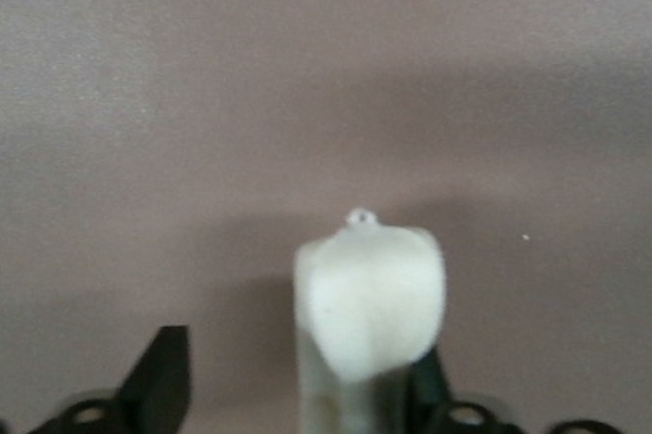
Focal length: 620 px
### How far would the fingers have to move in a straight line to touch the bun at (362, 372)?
3.8 cm.

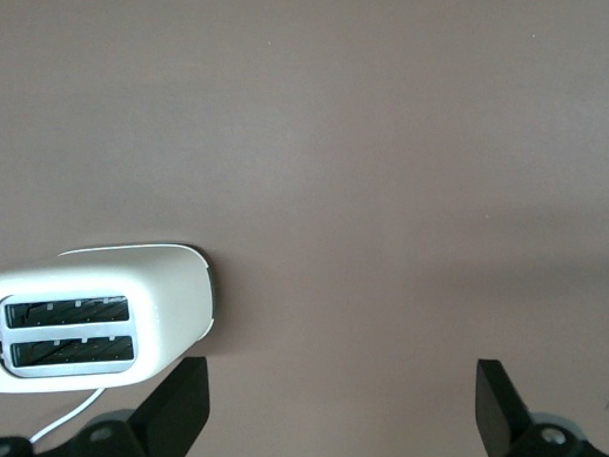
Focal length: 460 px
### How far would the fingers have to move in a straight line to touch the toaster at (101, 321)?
43.4 cm.

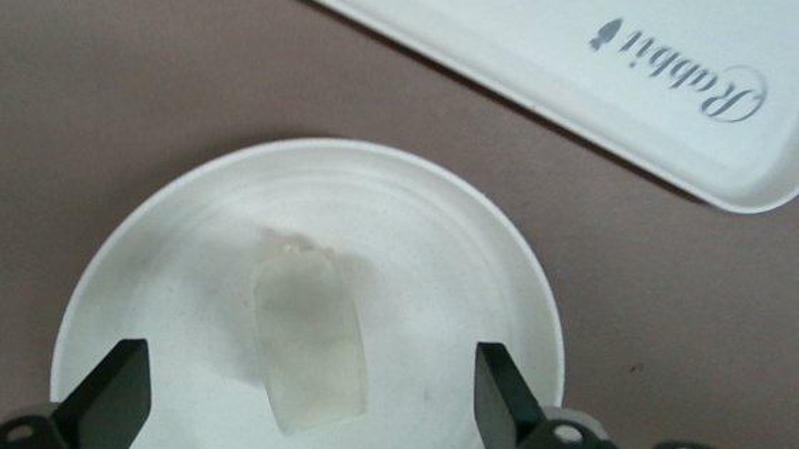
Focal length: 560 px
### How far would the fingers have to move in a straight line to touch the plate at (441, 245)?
8.4 cm.

